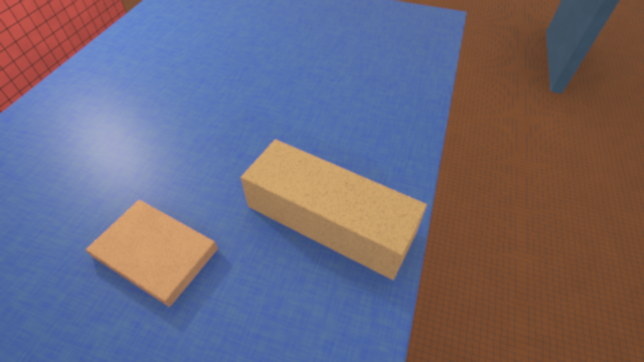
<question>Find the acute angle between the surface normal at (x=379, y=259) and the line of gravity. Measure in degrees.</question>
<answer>around 90 deg</answer>
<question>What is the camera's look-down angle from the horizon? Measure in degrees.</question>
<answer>around 52 deg</answer>
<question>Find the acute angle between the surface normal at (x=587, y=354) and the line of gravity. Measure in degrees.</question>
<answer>around 0 deg</answer>
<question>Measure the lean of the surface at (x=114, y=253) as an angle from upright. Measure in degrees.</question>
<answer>around 90 deg</answer>
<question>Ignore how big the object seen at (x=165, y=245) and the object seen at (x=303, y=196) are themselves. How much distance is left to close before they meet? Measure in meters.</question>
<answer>around 0.055 m</answer>
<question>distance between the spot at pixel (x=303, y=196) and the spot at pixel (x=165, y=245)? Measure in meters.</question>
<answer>around 0.138 m</answer>
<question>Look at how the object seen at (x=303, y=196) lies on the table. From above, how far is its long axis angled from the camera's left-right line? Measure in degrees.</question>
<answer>around 30 deg</answer>
